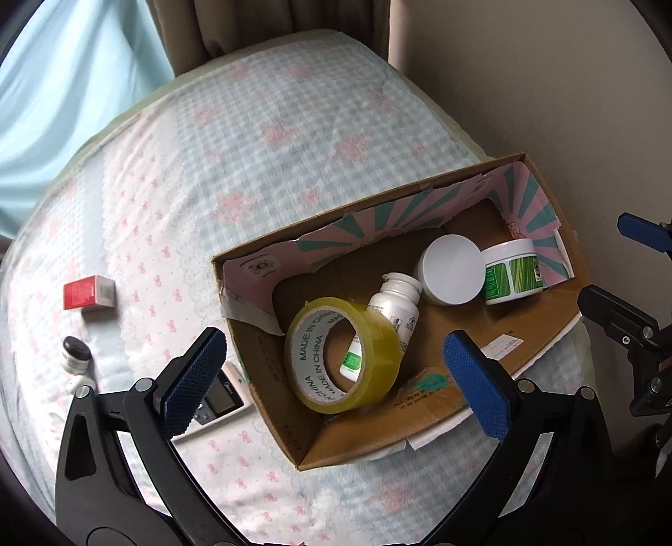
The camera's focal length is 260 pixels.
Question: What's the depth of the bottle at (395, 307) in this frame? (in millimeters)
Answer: roughly 220 mm

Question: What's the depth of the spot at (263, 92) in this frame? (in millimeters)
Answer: roughly 358 mm

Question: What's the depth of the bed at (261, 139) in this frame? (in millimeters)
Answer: roughly 326 mm

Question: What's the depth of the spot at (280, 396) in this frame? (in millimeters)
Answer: roughly 179 mm

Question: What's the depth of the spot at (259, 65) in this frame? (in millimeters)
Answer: roughly 379 mm

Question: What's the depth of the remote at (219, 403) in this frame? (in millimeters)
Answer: roughly 224 mm

